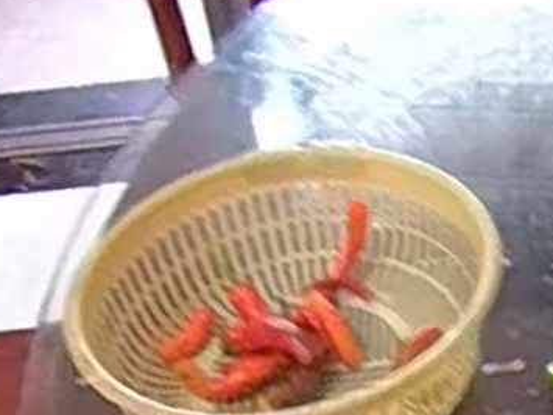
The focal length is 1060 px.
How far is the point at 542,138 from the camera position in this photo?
2.215ft

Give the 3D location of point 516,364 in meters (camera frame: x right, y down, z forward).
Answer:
(0.120, 0.079, 0.520)

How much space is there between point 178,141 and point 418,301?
309 mm

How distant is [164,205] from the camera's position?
0.570 m

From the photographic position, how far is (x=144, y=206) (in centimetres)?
56.4

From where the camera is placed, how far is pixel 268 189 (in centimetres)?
58.6

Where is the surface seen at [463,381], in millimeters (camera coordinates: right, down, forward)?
(87, 81, 489)

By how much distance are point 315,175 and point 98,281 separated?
12.6 centimetres

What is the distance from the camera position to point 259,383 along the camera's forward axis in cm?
52.5

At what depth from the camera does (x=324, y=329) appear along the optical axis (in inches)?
21.01

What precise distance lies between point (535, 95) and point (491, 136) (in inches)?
2.32

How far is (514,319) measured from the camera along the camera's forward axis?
0.545 metres

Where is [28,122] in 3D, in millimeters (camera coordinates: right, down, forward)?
(-533, -187, 2441)

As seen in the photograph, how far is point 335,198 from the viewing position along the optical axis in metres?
0.594

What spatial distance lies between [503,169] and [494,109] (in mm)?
68

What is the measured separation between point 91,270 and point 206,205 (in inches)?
2.67

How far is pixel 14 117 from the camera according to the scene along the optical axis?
2491 millimetres

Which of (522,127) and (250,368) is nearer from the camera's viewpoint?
(250,368)

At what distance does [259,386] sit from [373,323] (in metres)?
0.071
